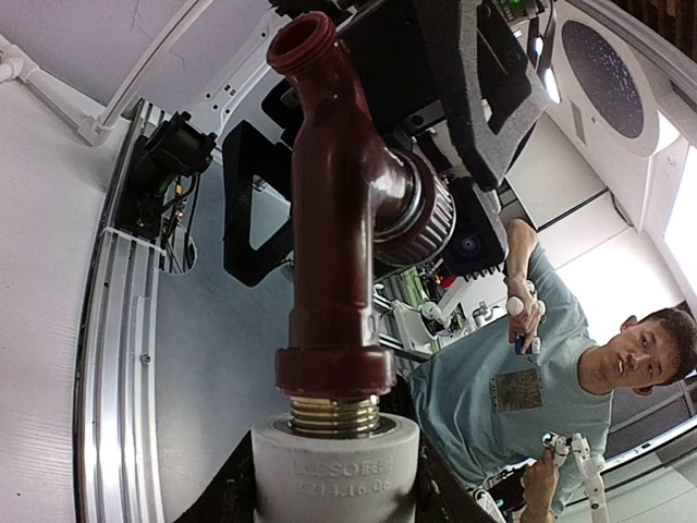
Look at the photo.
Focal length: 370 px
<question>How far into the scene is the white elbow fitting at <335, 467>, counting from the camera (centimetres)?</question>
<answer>approximately 6.4 cm</answer>
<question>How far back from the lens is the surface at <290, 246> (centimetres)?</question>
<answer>approximately 15.8 cm</answer>
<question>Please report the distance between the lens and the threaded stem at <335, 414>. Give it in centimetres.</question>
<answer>approximately 7.1 cm</answer>
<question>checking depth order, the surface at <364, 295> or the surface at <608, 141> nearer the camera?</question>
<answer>the surface at <364, 295></answer>
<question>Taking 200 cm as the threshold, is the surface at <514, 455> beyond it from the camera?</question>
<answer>no</answer>
